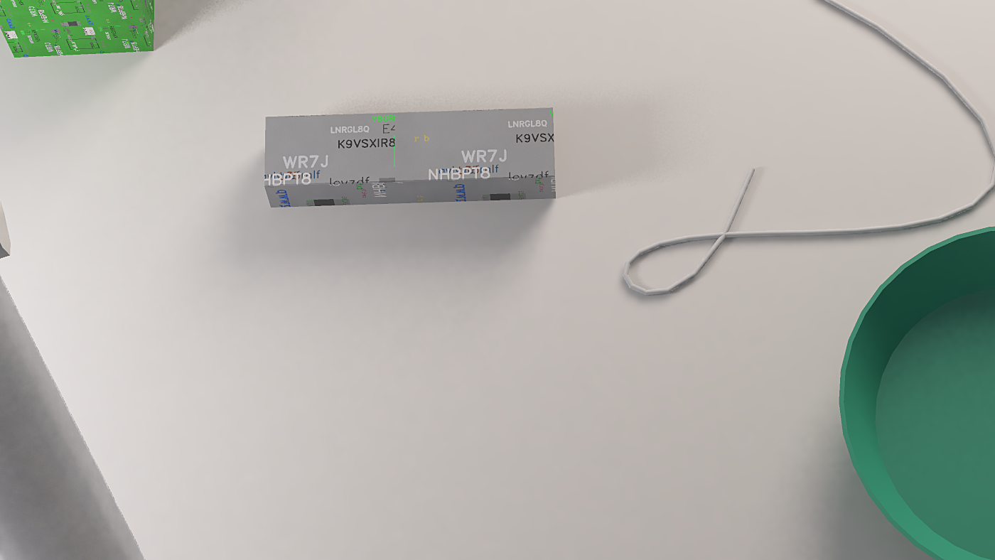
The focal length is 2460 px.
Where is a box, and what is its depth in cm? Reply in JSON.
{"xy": [409, 157], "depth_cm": 161.2}
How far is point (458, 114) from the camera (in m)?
1.622
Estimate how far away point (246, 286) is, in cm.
162.3
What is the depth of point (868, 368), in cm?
156.5
